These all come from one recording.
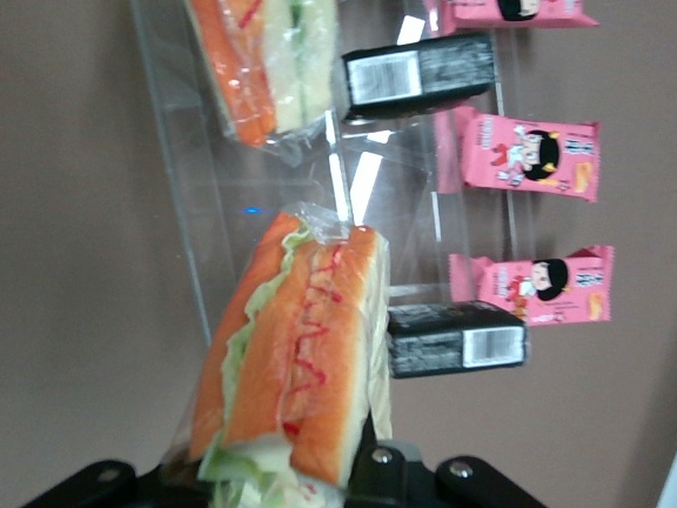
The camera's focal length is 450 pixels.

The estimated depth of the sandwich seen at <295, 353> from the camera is 11.9 centimeters.
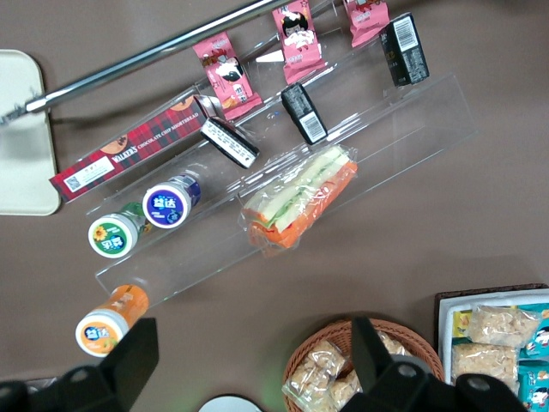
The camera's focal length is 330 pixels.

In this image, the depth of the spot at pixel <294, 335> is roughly 63.8 centimeters.
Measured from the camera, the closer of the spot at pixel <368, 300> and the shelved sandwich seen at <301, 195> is the shelved sandwich seen at <301, 195>.
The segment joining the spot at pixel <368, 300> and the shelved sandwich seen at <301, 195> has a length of 36.7 centimeters.
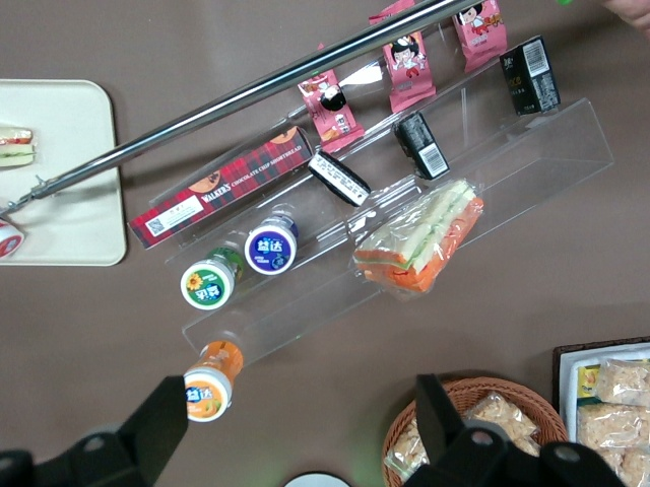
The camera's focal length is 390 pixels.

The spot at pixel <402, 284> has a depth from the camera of 36.2 centimeters.
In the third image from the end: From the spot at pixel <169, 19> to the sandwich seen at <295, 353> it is 30.0 centimeters.
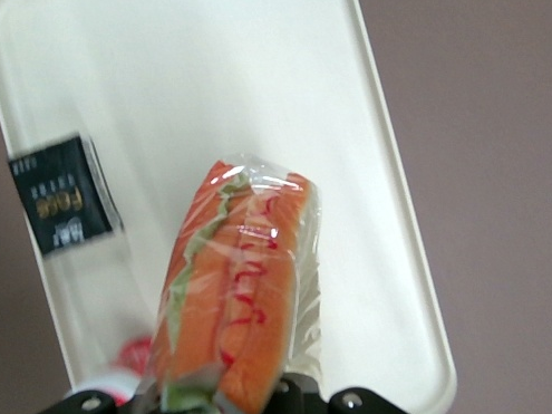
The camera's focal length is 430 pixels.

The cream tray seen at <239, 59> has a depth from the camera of 30.6 centimeters.
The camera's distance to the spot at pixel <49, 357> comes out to 31.4 centimeters.
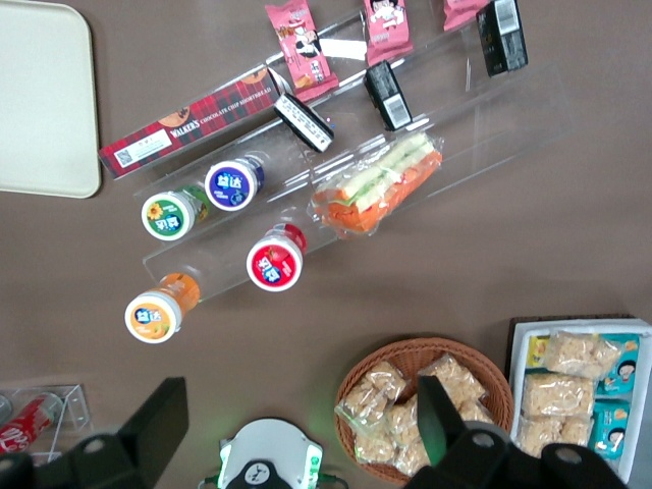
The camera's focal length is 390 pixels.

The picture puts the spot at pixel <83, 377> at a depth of 70.4 centimeters.
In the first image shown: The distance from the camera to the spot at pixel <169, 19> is 32.1 centimeters.
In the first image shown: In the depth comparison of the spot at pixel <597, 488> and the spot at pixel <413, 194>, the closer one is the spot at pixel <413, 194>.
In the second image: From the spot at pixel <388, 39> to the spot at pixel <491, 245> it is 41.4 centimeters.
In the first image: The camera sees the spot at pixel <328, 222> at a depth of 18.0 centimeters.
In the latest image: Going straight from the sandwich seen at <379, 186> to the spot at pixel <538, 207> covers 36.0 centimeters.
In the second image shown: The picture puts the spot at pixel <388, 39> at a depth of 38.5 centimeters.
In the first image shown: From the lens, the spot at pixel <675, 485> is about 45.7 centimeters away.
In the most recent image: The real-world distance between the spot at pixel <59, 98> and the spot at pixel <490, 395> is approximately 81.4 centimeters.
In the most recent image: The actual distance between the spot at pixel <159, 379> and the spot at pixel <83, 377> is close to 14.0 centimeters.
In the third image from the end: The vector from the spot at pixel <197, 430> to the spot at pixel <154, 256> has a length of 31.4 centimeters.
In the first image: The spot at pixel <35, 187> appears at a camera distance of 31.9 centimeters.
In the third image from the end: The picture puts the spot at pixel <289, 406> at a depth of 65.7 centimeters.
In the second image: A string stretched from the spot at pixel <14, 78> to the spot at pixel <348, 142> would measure 54.3 centimeters.
